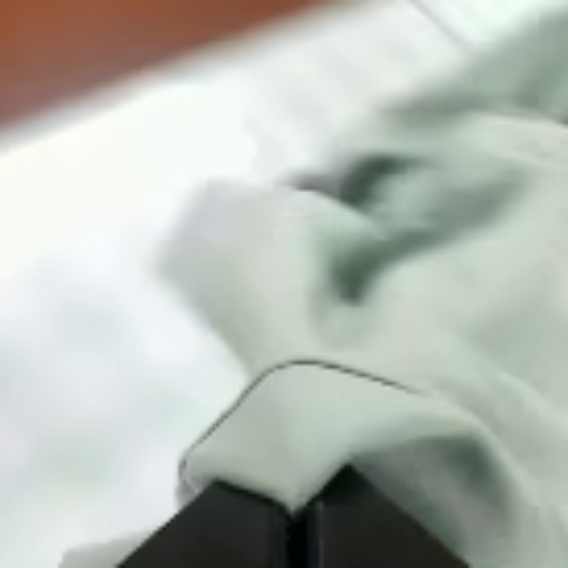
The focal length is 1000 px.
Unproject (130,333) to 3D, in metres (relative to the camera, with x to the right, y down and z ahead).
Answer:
(-0.106, 0.035, 0.691)

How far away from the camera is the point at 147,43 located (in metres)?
0.851

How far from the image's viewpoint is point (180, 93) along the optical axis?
83.3 centimetres

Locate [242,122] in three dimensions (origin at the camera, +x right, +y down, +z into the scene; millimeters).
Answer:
(-34, -135, 840)

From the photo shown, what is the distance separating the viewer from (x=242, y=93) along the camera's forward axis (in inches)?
33.82

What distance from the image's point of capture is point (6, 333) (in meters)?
0.660

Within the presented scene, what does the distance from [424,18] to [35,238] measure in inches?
19.65

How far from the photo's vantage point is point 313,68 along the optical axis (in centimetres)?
91.0

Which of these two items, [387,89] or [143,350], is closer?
[143,350]

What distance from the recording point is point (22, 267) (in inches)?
27.22

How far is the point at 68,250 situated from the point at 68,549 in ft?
0.727

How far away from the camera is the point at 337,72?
3.019 ft

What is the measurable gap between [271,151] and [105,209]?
0.162m

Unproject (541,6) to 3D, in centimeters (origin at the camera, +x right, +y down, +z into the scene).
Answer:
(28.2, -30.6, 110.0)

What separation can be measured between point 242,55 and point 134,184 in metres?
0.190

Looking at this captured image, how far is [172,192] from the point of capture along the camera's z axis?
0.772 meters

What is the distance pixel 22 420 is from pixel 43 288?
10.1 cm

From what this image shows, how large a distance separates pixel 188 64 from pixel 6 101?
0.163 metres

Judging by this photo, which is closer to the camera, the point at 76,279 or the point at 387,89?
the point at 76,279

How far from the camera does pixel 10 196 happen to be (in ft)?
2.357
